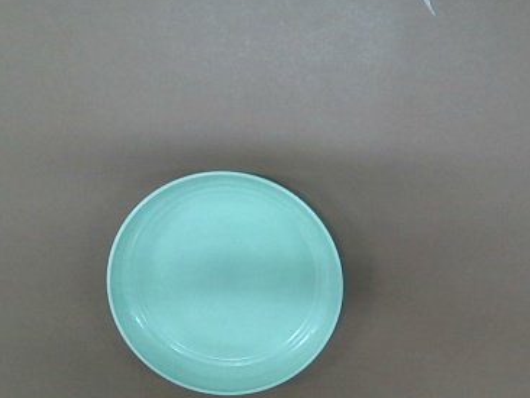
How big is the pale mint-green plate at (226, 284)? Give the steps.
Actual size ≈ 19.8 cm
Edge pixels: (107, 283), (342, 283)
Size in pixels = 342 - 107 = 235 px
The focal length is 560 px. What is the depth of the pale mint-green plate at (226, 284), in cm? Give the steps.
Distance = focal length * actual size / size in pixels = 560 * 19.8 / 235 = 47.2 cm
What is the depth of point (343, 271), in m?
0.49
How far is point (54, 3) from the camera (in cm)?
45.2
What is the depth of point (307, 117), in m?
0.47
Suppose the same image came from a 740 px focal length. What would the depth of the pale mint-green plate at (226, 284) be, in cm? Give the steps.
Distance = focal length * actual size / size in pixels = 740 * 19.8 / 235 = 62.3 cm
